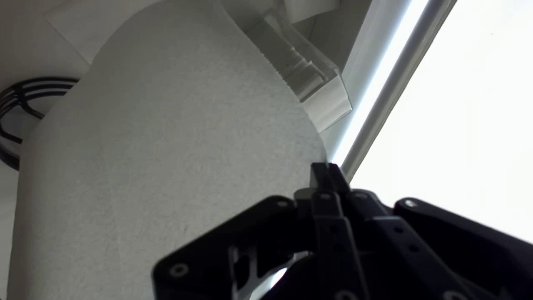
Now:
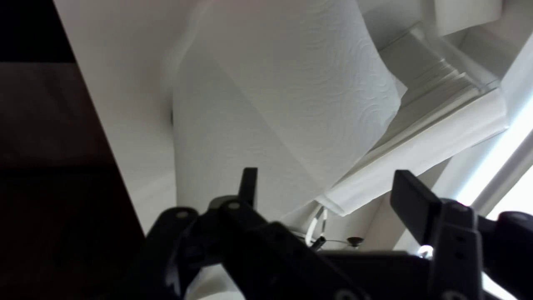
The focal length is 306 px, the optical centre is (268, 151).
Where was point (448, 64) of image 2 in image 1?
[298, 52]
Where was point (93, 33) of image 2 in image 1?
out of view
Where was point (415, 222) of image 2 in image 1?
on the gripper
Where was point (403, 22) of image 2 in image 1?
[256, 9]
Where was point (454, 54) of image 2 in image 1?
[302, 43]
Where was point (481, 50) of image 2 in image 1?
[327, 37]
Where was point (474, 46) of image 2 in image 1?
[321, 33]
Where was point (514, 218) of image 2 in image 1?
on the gripper
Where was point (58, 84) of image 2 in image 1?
out of view
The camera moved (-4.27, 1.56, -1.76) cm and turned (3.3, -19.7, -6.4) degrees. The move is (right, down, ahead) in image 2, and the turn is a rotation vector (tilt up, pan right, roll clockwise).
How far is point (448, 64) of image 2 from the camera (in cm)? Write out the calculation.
In image 1: (298, 52)
Lens distortion: small
Corrected for the turn = (298, 52) rotated by (-3.3, 19.7, 6.4) degrees = (422, 72)
Disparity in x = 422 - 448 = -26 px
Pixels from centre = 422 - 268 = 154 px
Depth = (focal length * move right - pixels from centre * move ahead) / disparity = (306 * (-4.27) - 154 * (-1.76)) / (-26) = (-1306.62 - (-271.04)) / (-26) = -1035.58 / (-26) = 39.8 cm
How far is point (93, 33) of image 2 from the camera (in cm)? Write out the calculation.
In image 1: out of view, so can't triangulate
Estimated depth ~ 40.7 cm
